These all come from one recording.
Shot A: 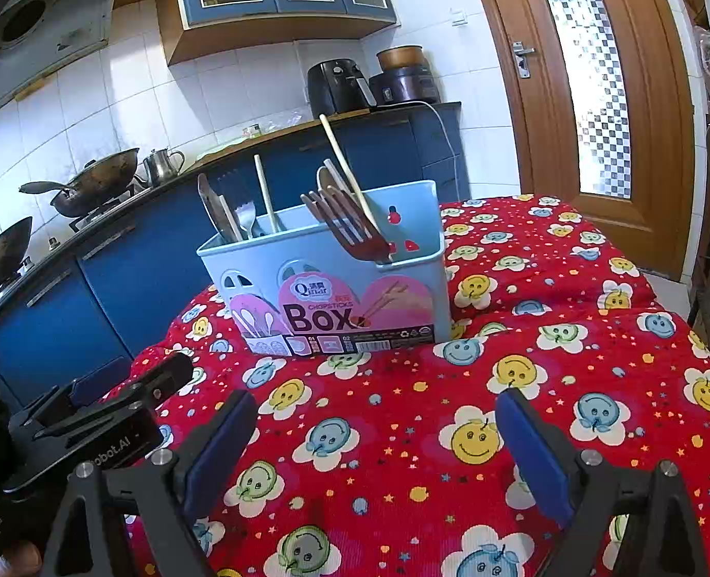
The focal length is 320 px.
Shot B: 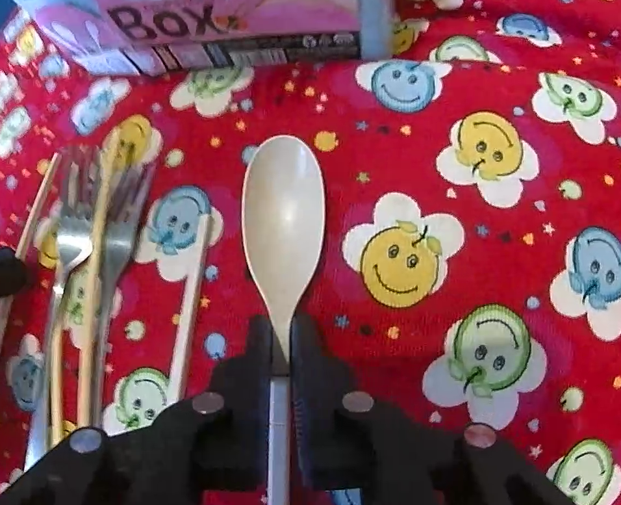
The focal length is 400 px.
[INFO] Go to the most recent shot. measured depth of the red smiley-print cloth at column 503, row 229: 12.5 cm
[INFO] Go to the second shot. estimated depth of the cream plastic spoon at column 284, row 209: 14.0 cm
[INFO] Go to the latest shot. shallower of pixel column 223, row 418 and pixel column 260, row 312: Pixel column 223, row 418
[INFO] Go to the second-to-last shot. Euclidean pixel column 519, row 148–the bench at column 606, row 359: 140.8 cm
